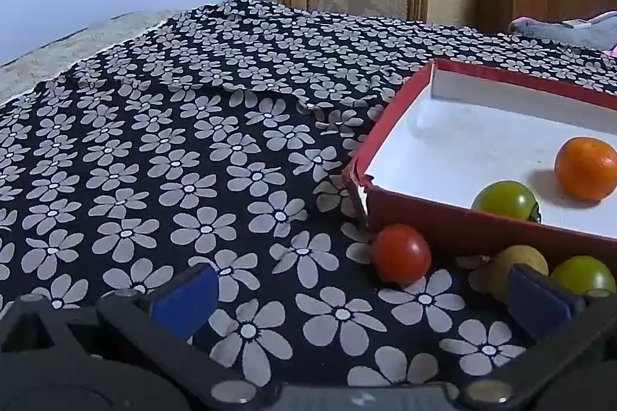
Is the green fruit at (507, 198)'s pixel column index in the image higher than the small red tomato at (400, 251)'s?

Yes.

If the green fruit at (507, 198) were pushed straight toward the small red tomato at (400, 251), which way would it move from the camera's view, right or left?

Left.

